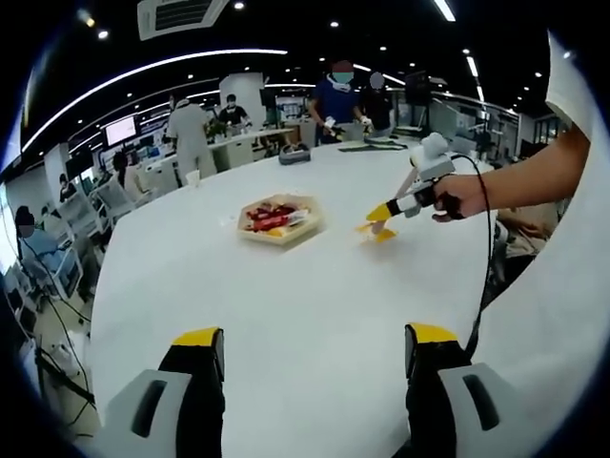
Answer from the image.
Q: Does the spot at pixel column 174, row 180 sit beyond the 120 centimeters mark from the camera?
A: yes
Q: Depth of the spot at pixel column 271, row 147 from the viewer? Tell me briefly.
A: The spot at pixel column 271, row 147 appears at a camera distance of 371.1 centimeters.
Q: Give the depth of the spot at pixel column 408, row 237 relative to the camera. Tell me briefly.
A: In camera coordinates, the spot at pixel column 408, row 237 has a depth of 41.7 centimeters.
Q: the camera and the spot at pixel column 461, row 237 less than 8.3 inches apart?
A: no
